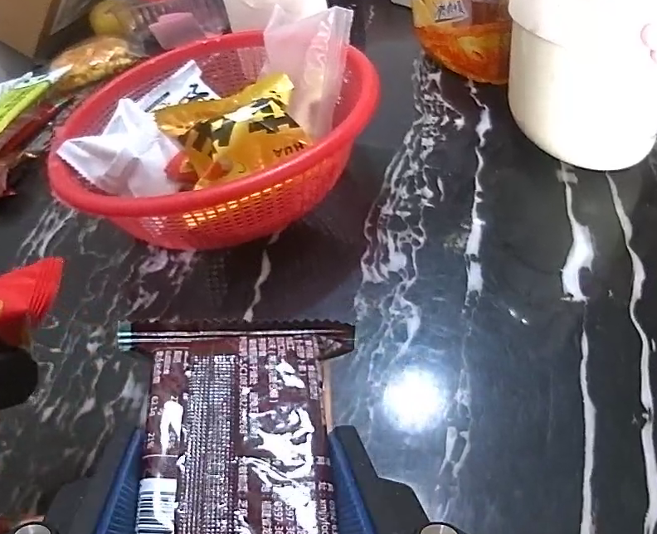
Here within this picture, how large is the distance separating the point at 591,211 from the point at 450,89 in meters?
0.141

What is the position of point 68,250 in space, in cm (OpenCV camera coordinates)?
(-15.3, -1.1, 27.5)

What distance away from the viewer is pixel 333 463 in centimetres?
10.3

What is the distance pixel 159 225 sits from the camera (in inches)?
8.31

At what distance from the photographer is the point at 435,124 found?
310 millimetres

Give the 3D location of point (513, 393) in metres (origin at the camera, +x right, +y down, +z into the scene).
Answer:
(0.074, 0.047, 0.187)

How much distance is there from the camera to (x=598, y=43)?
20.2 centimetres

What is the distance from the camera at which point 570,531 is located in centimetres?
14.7

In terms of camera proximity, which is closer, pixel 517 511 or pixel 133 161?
pixel 517 511

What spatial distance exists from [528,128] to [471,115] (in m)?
0.049

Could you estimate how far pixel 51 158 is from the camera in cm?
23.6

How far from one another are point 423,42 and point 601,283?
235mm

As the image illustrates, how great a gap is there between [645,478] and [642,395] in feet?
0.114

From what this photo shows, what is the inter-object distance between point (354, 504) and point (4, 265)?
283 mm

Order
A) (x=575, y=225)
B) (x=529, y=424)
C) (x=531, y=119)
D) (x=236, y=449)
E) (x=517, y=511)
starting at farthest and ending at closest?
(x=531, y=119) > (x=575, y=225) > (x=529, y=424) > (x=517, y=511) > (x=236, y=449)

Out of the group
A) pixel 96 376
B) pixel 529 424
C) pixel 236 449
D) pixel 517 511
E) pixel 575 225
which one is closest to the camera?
pixel 236 449

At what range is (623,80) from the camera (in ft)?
0.691

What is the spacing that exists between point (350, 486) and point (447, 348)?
0.121m

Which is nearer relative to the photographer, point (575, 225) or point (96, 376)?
point (96, 376)

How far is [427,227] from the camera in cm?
25.1

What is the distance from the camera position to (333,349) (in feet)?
0.427

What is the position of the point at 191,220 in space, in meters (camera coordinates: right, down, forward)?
(-0.057, -0.020, 0.207)

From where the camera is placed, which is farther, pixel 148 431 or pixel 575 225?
pixel 575 225
